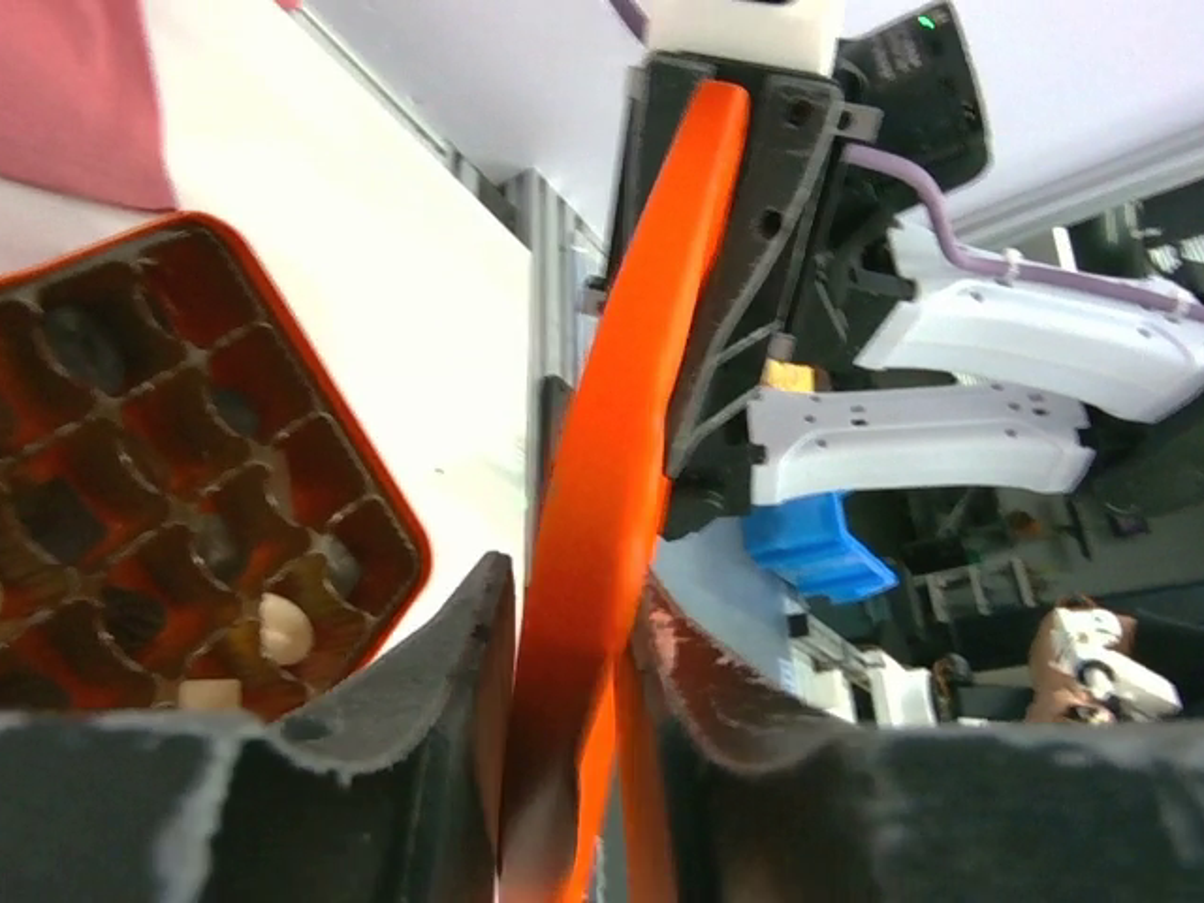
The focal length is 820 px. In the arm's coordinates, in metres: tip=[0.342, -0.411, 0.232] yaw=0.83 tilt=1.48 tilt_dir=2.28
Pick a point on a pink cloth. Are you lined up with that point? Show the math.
Pink cloth: at (8, 85)
Spot straight below the gripper: (12, 720)
Offset right in the picture: about -0.081 m
Offset up in the picture: about 0.226 m
Picture right, in the arm's axes = (cos(yaw), sin(yaw)) = (cos(0.83), sin(0.83)) = (0.675, 0.738)
Picture up, in the arm's axes = (-sin(yaw), cos(yaw)) = (-0.738, 0.675)
Move = offset right * picture right + offset up * picture up = -0.081 * (0.675, 0.738) + 0.226 * (-0.738, 0.675) = (-0.221, 0.093) m
New position = tip + move = (0.342, -0.411) + (-0.221, 0.093) = (0.121, -0.318) m
Distance to move = sqrt((-0.221)^2 + 0.093^2) = 0.240 m
Lined up (within 0.02 m)? 0.240 >= 0.02, so no
